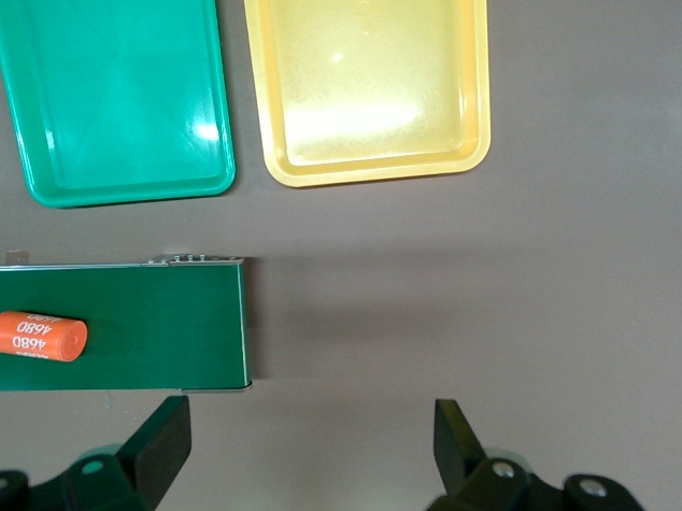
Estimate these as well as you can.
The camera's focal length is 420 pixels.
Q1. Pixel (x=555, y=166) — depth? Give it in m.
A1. Pixel (x=555, y=166) is at a depth of 0.510 m.

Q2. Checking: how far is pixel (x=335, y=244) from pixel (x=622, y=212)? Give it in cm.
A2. The 3D distance between pixel (x=335, y=244) and pixel (x=622, y=212) comes to 36.6 cm.

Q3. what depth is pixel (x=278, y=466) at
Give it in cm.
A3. Pixel (x=278, y=466) lies at roughly 58.7 cm from the camera.

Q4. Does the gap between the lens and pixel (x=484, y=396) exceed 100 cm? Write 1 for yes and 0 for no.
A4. 0

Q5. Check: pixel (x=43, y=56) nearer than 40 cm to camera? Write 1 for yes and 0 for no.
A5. 0

